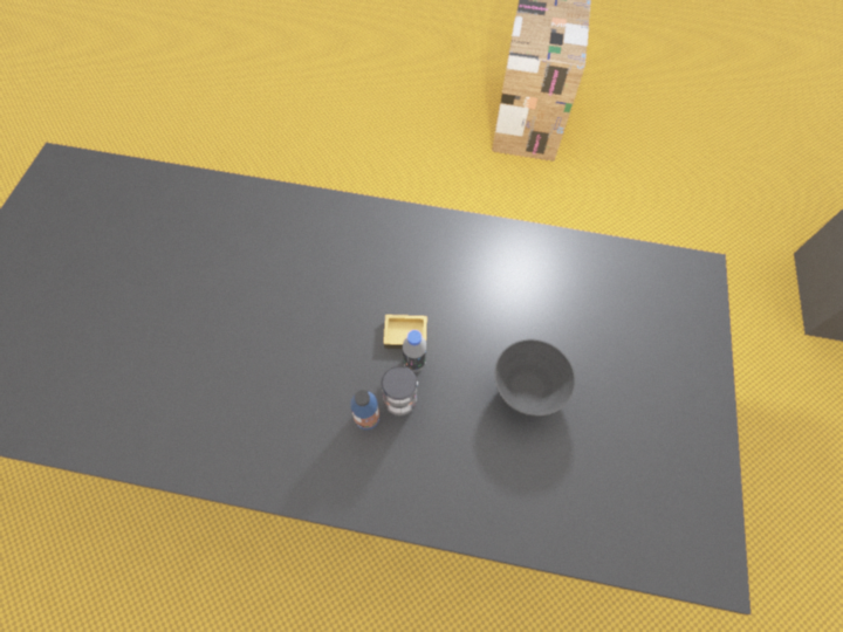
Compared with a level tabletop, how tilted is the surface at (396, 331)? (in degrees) 0
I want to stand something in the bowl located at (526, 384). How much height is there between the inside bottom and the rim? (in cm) 7.7
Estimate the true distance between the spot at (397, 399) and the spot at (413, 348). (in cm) 11.5
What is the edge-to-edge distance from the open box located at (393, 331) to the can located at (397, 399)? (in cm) 8.6
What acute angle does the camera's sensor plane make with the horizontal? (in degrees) 27
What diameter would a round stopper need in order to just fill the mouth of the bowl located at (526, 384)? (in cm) 16.6
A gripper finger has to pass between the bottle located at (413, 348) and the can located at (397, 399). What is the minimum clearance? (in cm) 3.4
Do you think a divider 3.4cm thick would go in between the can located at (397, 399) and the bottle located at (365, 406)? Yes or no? no
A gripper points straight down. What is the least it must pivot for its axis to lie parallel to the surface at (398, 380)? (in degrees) 90
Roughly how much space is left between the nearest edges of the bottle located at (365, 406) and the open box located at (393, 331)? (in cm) 14.1
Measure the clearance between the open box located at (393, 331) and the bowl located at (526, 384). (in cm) 17.0
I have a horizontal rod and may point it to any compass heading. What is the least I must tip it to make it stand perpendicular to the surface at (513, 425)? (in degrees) 90
